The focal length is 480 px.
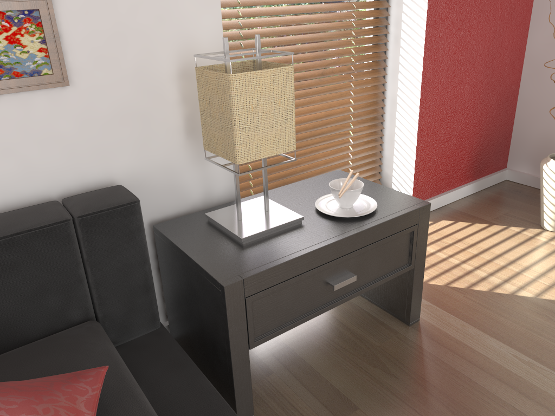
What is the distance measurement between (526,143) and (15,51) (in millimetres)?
2426

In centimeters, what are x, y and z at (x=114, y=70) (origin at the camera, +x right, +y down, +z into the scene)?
(-41, -34, 120)

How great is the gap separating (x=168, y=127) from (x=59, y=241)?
0.44 meters

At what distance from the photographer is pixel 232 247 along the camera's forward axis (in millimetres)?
1207

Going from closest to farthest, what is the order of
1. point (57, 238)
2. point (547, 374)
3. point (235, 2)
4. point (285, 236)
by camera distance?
1. point (57, 238)
2. point (285, 236)
3. point (547, 374)
4. point (235, 2)

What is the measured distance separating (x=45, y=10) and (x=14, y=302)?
648mm

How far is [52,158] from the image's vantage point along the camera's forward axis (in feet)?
3.87

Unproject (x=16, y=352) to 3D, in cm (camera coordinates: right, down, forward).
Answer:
(-57, 31, 105)

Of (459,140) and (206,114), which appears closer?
(206,114)

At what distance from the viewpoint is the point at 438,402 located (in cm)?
127

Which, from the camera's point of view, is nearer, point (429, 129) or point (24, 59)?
point (24, 59)

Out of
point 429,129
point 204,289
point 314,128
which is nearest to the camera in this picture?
point 204,289

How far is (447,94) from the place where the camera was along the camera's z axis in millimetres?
2178

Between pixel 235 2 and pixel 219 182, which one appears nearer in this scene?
pixel 219 182

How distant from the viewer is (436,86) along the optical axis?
2.11 metres

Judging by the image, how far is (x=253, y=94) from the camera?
1.11 m

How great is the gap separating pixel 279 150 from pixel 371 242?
360mm

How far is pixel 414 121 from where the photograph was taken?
83.9 inches

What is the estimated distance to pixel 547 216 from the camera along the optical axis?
6.87 ft

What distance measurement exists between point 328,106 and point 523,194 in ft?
4.01

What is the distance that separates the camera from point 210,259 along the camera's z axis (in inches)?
45.6

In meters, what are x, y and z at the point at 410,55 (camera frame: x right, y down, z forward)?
(0.57, -0.65, 2.06)

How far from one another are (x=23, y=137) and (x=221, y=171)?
21.7 inches
